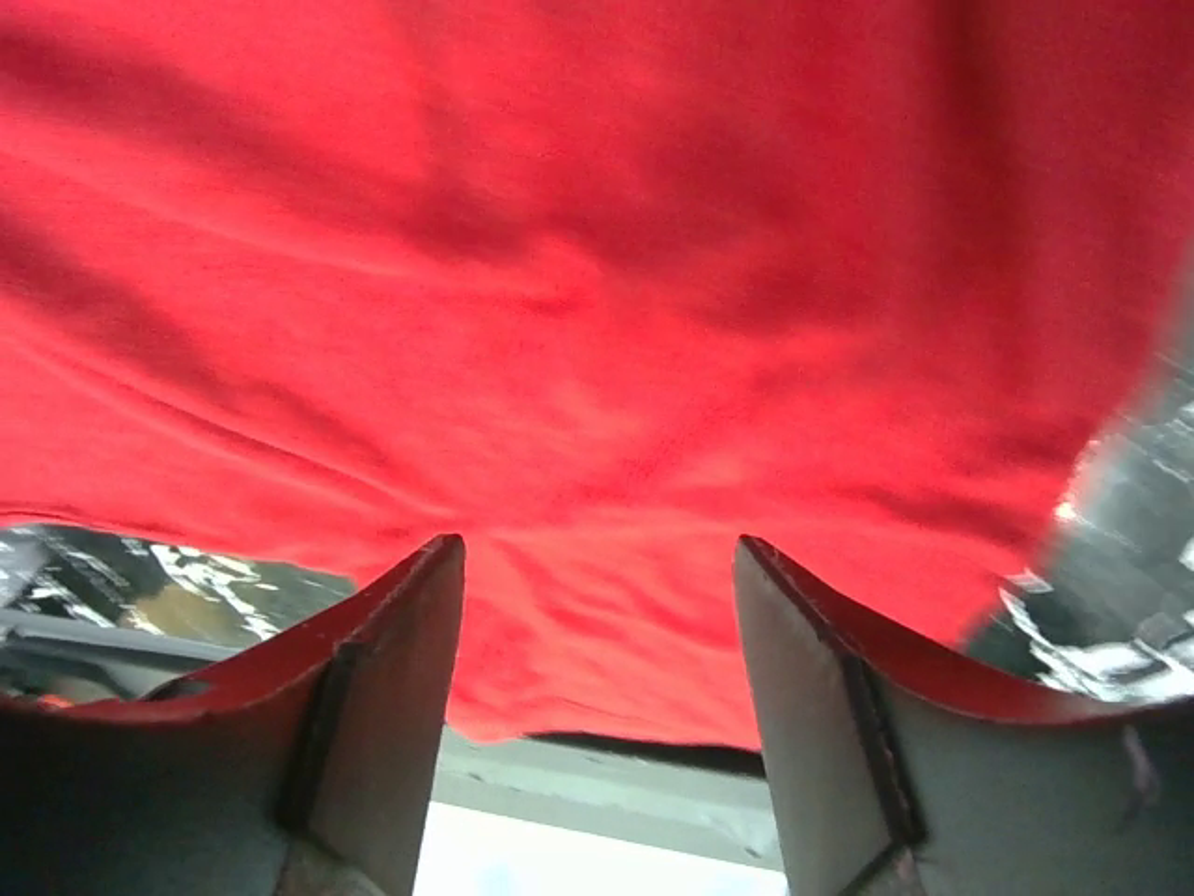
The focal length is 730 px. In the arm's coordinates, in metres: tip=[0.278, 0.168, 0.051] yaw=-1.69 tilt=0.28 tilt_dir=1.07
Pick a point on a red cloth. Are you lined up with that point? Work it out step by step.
Red cloth: pixel (603, 288)
Where the gripper would land: (640, 419)
Gap right in the picture ≈ -0.007 m
Gap up in the picture ≈ 0.037 m
Picture right, in the arm's axes = (cos(yaw), sin(yaw)) = (cos(-1.69), sin(-1.69)) = (-0.119, -0.993)
Picture up, in the arm's axes = (-sin(yaw), cos(yaw)) = (0.993, -0.119)
Move = gap right × picture right + gap up × picture up = -0.007 × (-0.119, -0.993) + 0.037 × (0.993, -0.119) = (0.038, 0.003) m
Goal = tip + move = (0.278, 0.168) + (0.038, 0.003) = (0.316, 0.171) m
Length of the move = √(0.038² + 0.003²) = 0.038 m
Lined up (within 0.02 m)? 0.038 ≥ 0.02, so no
